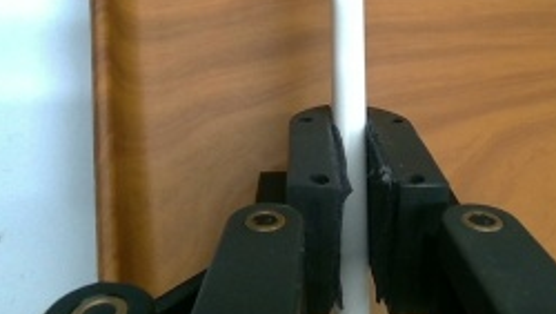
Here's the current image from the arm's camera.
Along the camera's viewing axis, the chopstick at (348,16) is 97 millimetres out.
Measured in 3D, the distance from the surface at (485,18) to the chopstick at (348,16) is 67 millimetres.
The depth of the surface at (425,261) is 79 millimetres.
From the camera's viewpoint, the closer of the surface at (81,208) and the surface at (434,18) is the surface at (81,208).
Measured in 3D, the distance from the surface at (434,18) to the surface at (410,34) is 11 millimetres.
